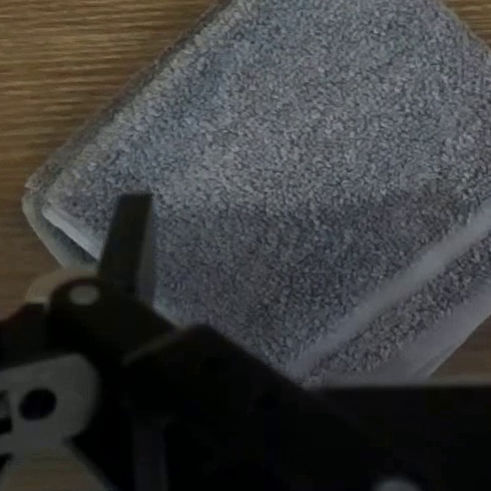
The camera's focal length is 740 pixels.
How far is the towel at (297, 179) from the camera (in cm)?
33.0
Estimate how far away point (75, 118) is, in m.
0.317
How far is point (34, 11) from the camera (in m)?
0.305
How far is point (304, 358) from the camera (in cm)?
32.9
